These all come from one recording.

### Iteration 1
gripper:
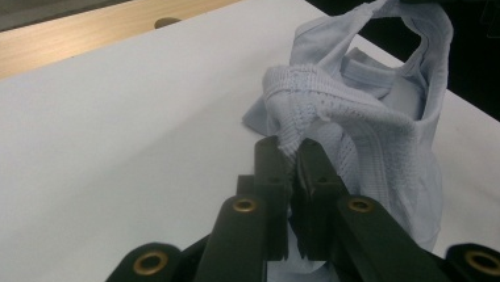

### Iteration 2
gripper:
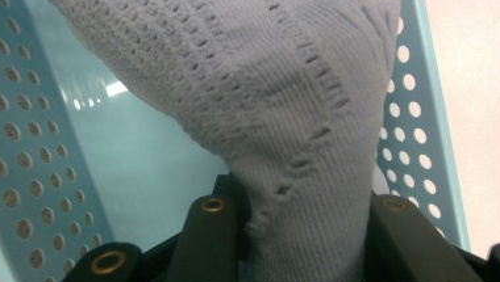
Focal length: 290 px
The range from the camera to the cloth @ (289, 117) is 0.067 m.
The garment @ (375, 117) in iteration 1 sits 0.110 m from the camera.
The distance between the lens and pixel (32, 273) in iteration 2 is 0.129 m.
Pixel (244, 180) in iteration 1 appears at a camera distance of 0.090 m.
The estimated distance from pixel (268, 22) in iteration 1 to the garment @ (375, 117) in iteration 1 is 0.395 m.
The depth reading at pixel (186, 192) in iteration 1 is 0.256 m.
